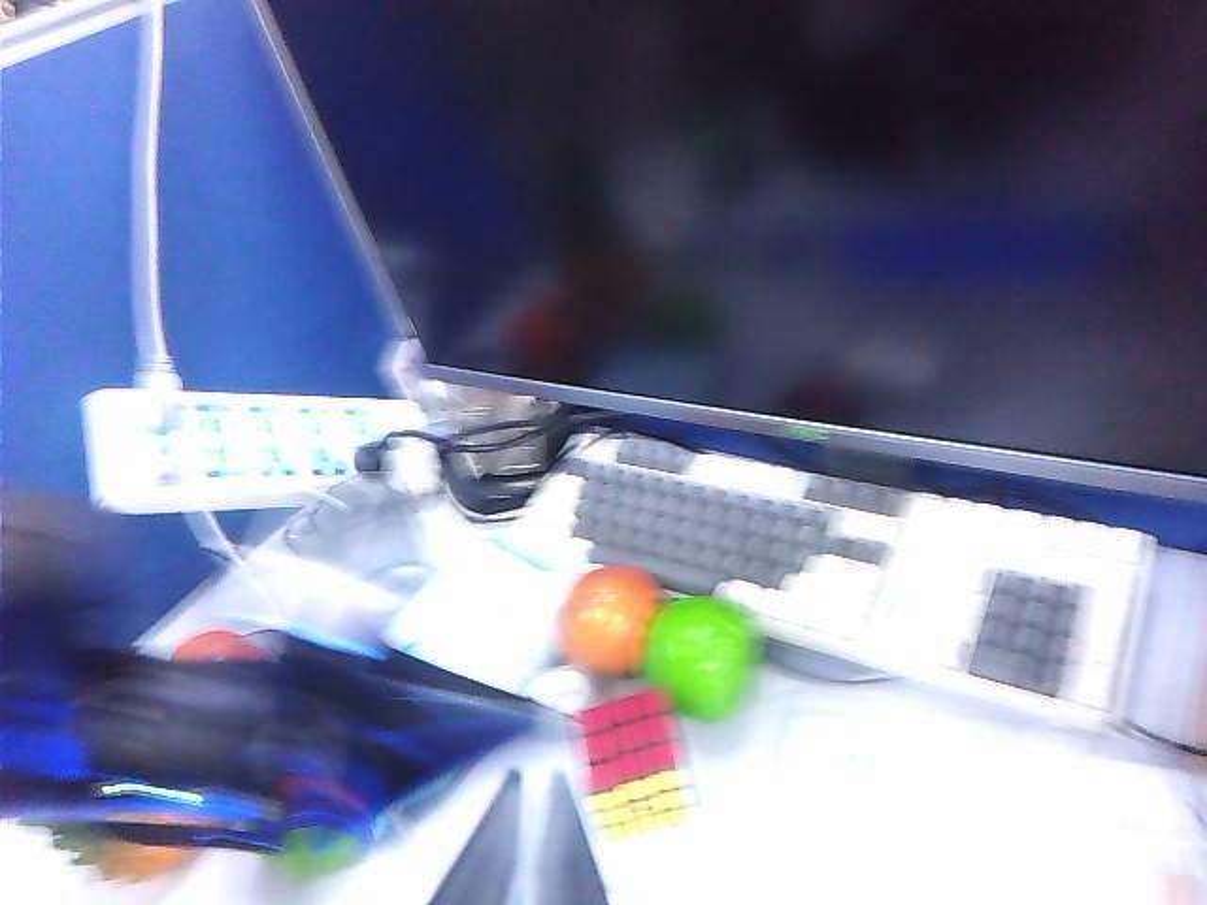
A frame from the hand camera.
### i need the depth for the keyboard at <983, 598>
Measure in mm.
547 millimeters

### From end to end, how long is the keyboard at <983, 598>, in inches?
17 inches

